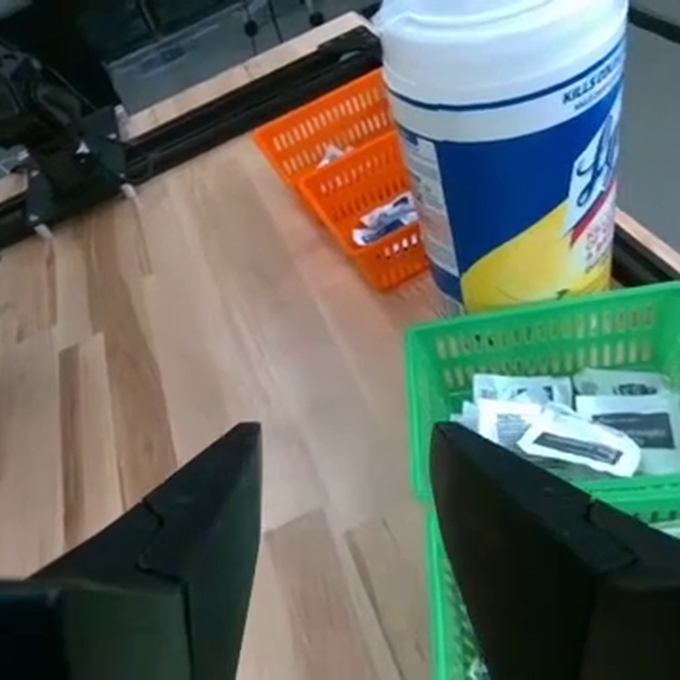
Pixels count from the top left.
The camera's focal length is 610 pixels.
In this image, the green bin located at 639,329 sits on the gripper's right.
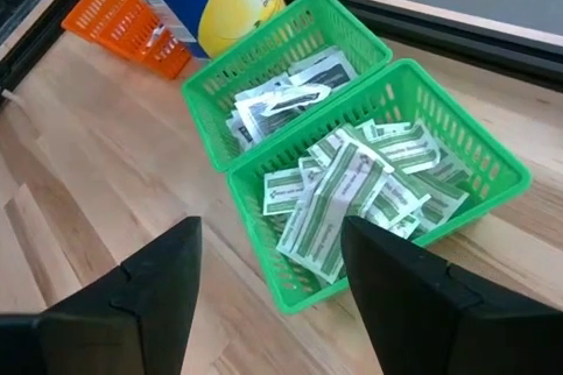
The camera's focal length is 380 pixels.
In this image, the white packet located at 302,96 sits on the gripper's right.
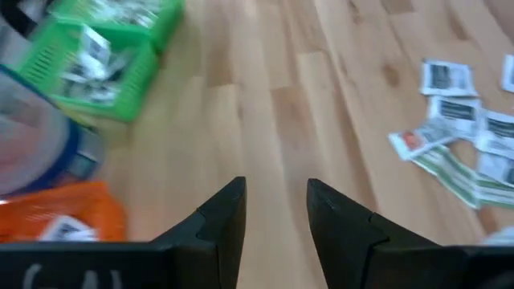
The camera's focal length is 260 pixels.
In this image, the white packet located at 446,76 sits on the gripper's right.
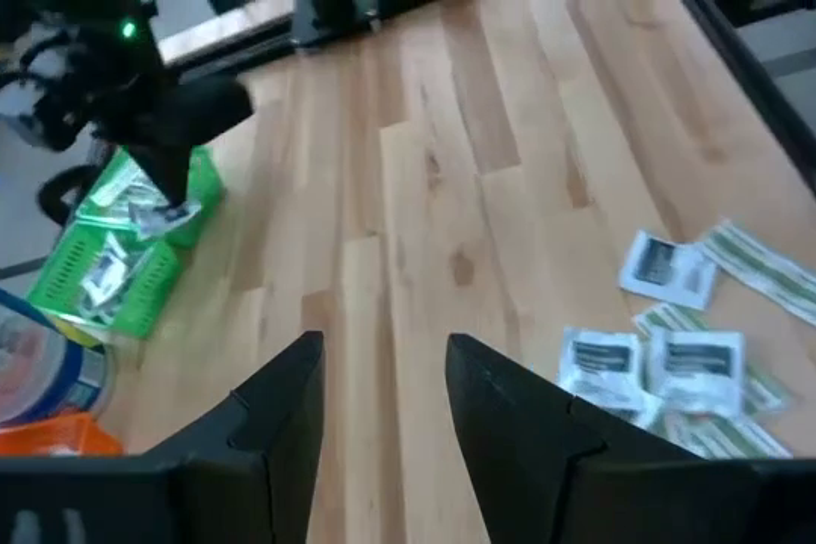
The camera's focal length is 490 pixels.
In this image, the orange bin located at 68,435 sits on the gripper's left.
